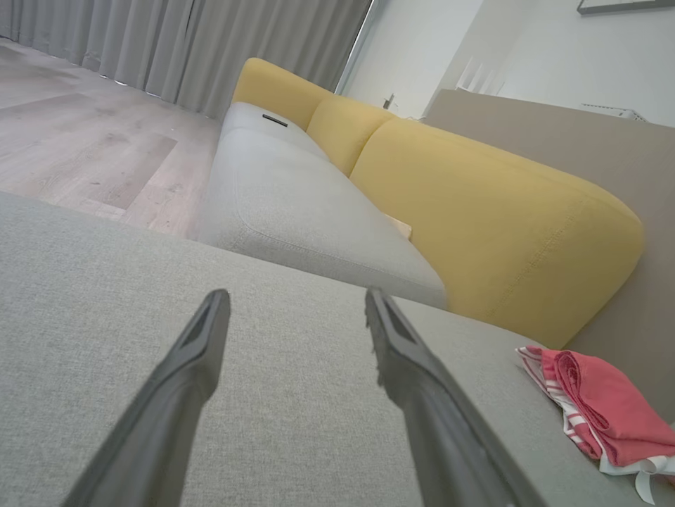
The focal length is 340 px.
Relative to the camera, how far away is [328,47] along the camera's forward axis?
3.384 meters

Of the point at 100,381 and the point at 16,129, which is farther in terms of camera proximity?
the point at 16,129

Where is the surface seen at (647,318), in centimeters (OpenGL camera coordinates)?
(68.5, -14.5, -81.0)

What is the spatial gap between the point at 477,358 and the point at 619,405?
0.538ft

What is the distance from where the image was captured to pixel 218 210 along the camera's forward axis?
0.745m

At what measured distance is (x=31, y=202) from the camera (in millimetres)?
347

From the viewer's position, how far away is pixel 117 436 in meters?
0.054

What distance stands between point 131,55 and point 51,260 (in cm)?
362.5

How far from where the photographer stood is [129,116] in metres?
2.152

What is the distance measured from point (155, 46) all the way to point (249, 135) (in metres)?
2.527

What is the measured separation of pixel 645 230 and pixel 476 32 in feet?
4.582

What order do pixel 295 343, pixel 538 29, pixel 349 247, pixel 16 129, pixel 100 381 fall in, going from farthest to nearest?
pixel 538 29, pixel 16 129, pixel 349 247, pixel 295 343, pixel 100 381

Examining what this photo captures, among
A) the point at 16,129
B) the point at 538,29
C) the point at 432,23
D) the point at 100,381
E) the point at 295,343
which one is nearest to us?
the point at 100,381

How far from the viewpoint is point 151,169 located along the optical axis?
1.536 metres

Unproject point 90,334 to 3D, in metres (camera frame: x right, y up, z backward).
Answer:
(-0.173, -0.057, -0.219)

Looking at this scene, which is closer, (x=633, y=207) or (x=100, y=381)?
(x=100, y=381)

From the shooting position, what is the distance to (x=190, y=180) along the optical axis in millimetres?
1635

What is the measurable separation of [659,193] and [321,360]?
38.53 inches

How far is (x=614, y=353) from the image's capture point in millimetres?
841

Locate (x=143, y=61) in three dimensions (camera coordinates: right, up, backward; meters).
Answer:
(-1.780, 1.773, -2.995)

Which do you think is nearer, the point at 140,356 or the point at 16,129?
the point at 140,356

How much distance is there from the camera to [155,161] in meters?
1.635

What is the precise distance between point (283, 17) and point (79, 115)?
2.201 metres
